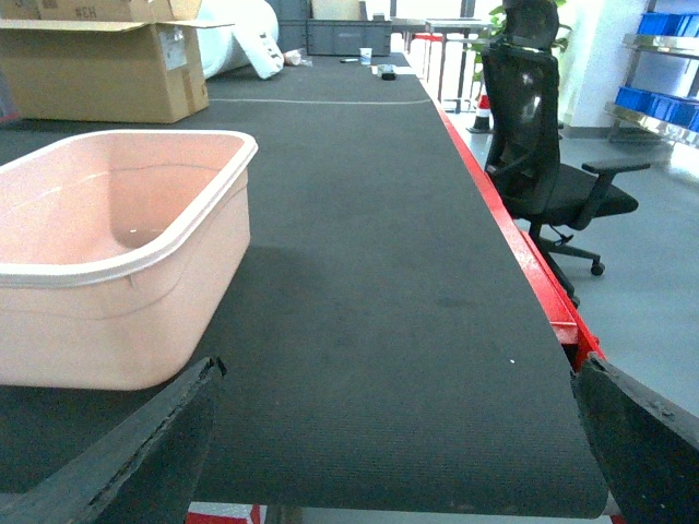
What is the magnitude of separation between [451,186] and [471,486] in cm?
60.5

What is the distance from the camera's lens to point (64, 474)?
68mm

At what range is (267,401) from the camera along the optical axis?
375mm

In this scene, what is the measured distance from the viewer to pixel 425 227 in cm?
67.1

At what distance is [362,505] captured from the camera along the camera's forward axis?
0.32 metres

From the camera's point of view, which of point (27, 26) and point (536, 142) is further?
point (536, 142)

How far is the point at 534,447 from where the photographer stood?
0.34 metres

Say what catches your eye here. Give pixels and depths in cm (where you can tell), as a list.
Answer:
- cardboard carton (104, 71)
- long black-matted bench (360, 218): 69.8 cm
- office chair (541, 164): 167.5 cm

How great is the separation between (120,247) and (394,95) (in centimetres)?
131.5

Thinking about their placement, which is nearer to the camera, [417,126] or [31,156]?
[31,156]

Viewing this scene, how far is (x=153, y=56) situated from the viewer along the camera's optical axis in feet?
3.67

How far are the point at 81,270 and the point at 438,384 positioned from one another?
291 mm

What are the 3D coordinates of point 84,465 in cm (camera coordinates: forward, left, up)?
(6.9, 4.3, -3.1)

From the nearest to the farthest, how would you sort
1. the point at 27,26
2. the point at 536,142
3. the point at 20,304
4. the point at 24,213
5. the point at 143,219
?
the point at 20,304
the point at 24,213
the point at 143,219
the point at 27,26
the point at 536,142

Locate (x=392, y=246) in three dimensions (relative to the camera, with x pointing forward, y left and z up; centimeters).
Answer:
(61.9, -5.0, 3.5)

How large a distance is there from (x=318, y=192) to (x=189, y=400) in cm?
72.5

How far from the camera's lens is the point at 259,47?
6.244 ft

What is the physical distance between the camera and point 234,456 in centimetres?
33.7
